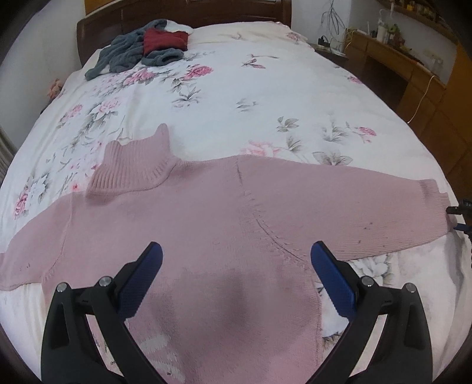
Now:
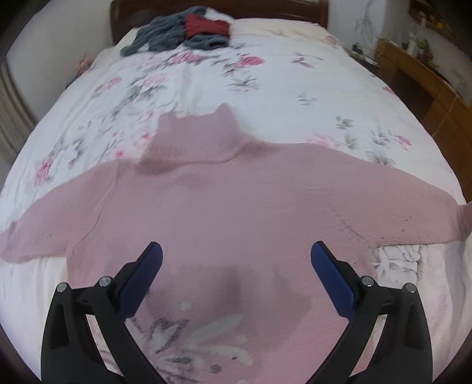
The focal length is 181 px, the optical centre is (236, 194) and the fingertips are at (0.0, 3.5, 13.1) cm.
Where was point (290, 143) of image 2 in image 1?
[219, 158]
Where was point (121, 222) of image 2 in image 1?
[77, 251]
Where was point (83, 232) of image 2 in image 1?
[52, 260]
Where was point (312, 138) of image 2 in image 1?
[246, 148]
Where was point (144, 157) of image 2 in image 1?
[89, 191]
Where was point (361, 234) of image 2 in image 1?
[296, 254]
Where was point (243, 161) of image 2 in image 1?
[172, 184]
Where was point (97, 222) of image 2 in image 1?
[62, 251]
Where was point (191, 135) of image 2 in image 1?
[129, 162]
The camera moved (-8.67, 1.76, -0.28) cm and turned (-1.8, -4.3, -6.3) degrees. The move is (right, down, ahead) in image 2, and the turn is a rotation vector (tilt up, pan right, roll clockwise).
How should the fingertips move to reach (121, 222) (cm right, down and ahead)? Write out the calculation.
Same point in image 1: (77, 251)
Lens distortion: too large to triangulate
Depth ≈ 21.9 cm
Right of the camera ≈ -16.6 cm
Down from the camera ≈ 4.1 cm
From the fingertips = (right, down, depth) - fingertips = (-16.6, 4.1, 21.9) - (0.0, 3.5, 13.1) = (-16.6, 0.6, 8.8) cm
Is that point where the fingertips would close? no
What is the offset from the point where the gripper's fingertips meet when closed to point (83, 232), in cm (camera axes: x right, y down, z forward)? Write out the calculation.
Same point in image 1: (52, 260)
Lens distortion: too large to triangulate
Depth ≈ 20.4 cm
Right of the camera ≈ -24.2 cm
Down from the camera ≈ 5.9 cm
From the fingertips = (right, down, depth) - fingertips = (-24.2, 5.9, 20.4) - (0.0, 3.5, 13.1) = (-24.2, 2.4, 7.3) cm
Is that point where the fingertips would close? no
